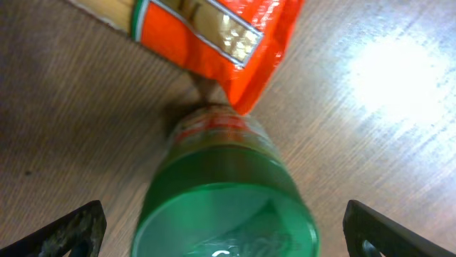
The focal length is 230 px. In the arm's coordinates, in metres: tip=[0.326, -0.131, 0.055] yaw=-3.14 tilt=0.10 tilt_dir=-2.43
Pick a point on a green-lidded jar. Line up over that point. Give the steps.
Green-lidded jar: pixel (225, 210)
Where the gripper would land: (225, 212)
Error right in the image ≈ -0.002 m
Error up in the image ≈ 0.018 m
Image right, in the arm's axes = (cos(yaw), sin(yaw)) = (cos(-3.14), sin(-3.14)) = (-1.000, -0.002)
Image up, in the arm's axes = (-sin(yaw), cos(yaw)) = (0.002, -1.000)
Move = error right * image right + error up * image up = -0.002 * (-1.000, -0.002) + 0.018 * (0.002, -1.000) = (0.002, -0.018) m
Goal = tip + move = (0.326, -0.131) + (0.002, -0.018) = (0.328, -0.149) m
Length of the move = sqrt(0.002^2 + (-0.018)^2) = 0.018 m
Lined up before the move (within 0.02 m)? 0.018 < 0.02, so yes
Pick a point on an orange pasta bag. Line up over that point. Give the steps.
Orange pasta bag: pixel (222, 36)
Where the gripper would land: (225, 212)
Error right in the image ≈ 0.000 m
Error up in the image ≈ 0.067 m
Image right, in the arm's axes = (cos(yaw), sin(yaw)) = (cos(-3.14), sin(-3.14)) = (-1.000, -0.002)
Image up, in the arm's axes = (-sin(yaw), cos(yaw)) = (0.002, -1.000)
Move = error right * image right + error up * image up = 0.000 * (-1.000, -0.002) + 0.067 * (0.002, -1.000) = (0.000, -0.067) m
Goal = tip + move = (0.326, -0.131) + (0.000, -0.067) = (0.326, -0.198) m
Length of the move = sqrt(0.000^2 + (-0.067)^2) = 0.067 m
Lined up before the move (within 0.02 m)? 0.067 >= 0.02, so no
